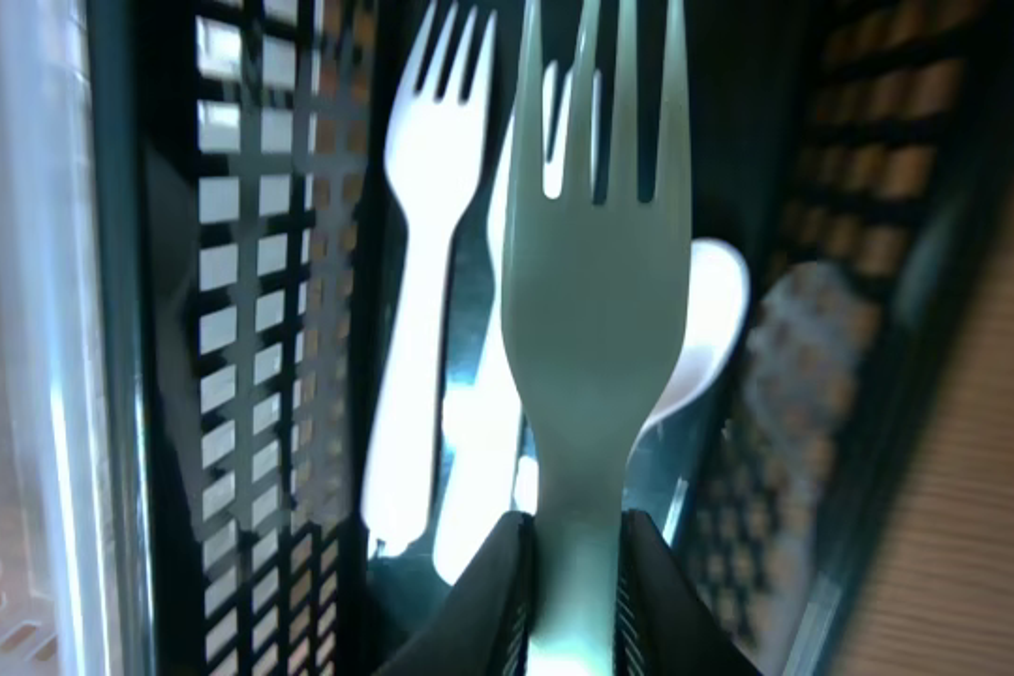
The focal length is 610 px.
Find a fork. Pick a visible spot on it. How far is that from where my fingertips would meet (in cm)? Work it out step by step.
Where the fingertips would meet: at (569, 559), depth ~ 9.5 cm
Fork: at (596, 293), depth ~ 8.2 cm
Ahead = object depth - fingertip depth = 8.2 - 9.5 = -1.3 cm
Right of the fingertips ~ 0.4 cm
Down from the fingertips ~ -4.0 cm
Total distance = sqrt(ahead**2 + right**2 + down**2) = sqrt((-1.3)**2 + 0.4**2 + (-4.0)**2) = 4.2 cm
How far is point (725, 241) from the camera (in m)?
0.164
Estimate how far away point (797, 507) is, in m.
0.188
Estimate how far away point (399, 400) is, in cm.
17.7
